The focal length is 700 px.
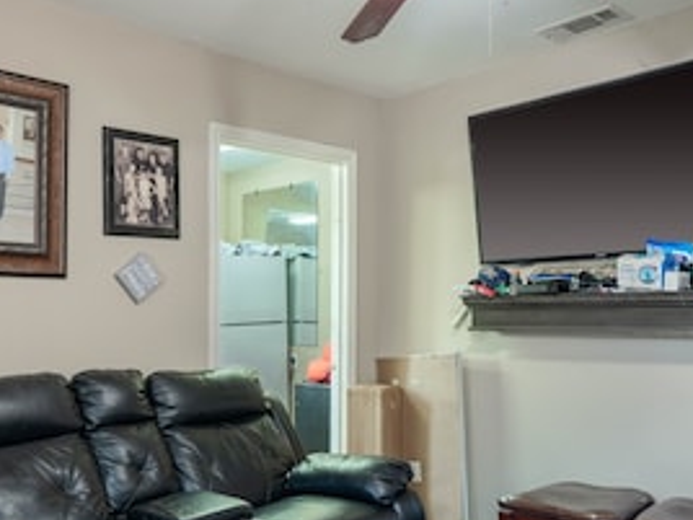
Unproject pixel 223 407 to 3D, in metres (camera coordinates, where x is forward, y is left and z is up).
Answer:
(2.98, 0.54, -0.65)

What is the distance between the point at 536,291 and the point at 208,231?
1592 mm

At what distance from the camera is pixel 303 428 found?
4.96 metres

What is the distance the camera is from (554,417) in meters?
3.43

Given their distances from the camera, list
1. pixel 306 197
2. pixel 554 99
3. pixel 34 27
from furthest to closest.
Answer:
pixel 306 197 → pixel 554 99 → pixel 34 27

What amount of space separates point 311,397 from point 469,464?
145cm

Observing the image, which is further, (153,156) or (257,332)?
(257,332)

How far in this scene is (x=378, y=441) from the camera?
143 inches

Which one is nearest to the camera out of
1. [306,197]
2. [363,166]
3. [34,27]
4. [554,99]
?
[34,27]

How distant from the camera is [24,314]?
8.96ft

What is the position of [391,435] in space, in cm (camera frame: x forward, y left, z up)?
(368, -23, -95)

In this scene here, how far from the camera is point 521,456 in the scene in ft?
11.6

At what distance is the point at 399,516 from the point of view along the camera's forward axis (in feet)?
8.92

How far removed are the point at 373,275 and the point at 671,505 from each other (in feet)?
6.87

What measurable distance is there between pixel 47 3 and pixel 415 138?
2086 millimetres

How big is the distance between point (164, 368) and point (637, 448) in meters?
2.16

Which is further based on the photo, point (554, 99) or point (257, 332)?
point (257, 332)

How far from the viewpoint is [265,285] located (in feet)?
16.2

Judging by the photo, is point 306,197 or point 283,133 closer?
point 283,133

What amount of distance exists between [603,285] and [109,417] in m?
2.19

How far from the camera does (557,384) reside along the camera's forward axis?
342 cm

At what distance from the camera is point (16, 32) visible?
277 centimetres

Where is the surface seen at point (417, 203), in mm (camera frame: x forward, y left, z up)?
(4138, -403, 313)
